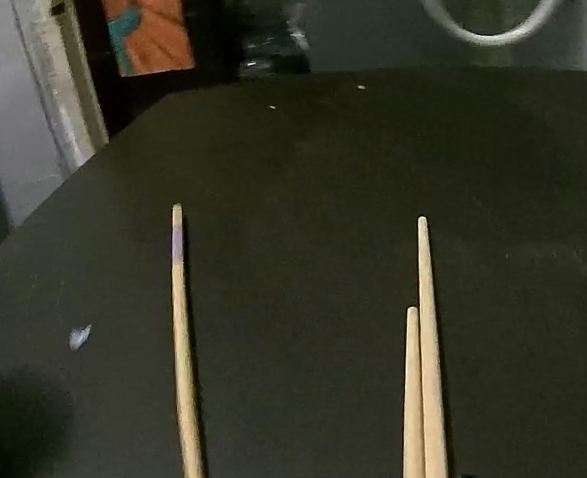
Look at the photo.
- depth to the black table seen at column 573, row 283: 0.235 m
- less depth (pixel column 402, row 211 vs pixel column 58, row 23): Pixel column 402, row 211
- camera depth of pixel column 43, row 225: 0.413 m
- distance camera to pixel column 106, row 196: 0.425 m
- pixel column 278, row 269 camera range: 0.287 m
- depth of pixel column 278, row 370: 0.225 m
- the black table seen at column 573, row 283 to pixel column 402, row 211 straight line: 0.106 m
